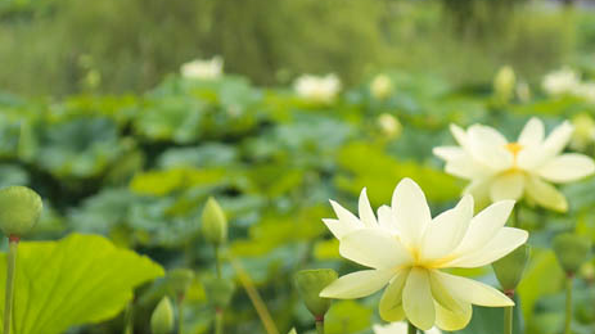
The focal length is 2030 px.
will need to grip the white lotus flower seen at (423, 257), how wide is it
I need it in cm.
18.4 cm
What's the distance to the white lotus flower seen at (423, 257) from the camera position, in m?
2.083 m
